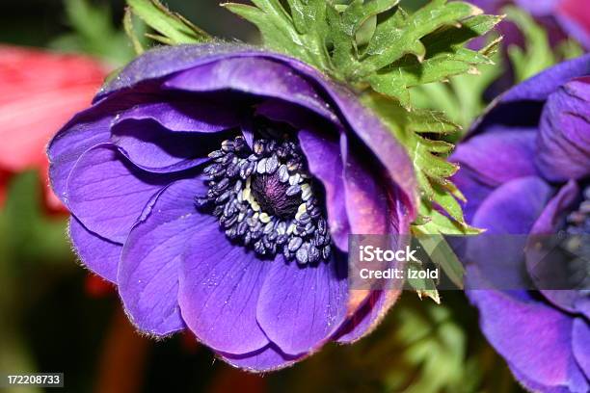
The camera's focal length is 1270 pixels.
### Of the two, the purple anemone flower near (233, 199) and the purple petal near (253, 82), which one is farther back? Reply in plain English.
The farther one is the purple anemone flower.

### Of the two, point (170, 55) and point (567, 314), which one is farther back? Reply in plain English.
The farther one is point (567, 314).

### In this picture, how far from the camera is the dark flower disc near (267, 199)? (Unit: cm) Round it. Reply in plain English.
Roughly 21 cm.

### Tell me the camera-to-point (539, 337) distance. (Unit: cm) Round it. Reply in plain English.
Maybe 21 cm.

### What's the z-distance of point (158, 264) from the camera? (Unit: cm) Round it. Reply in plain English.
20 cm.

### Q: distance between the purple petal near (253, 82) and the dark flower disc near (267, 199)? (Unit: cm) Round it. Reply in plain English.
I get 4 cm.

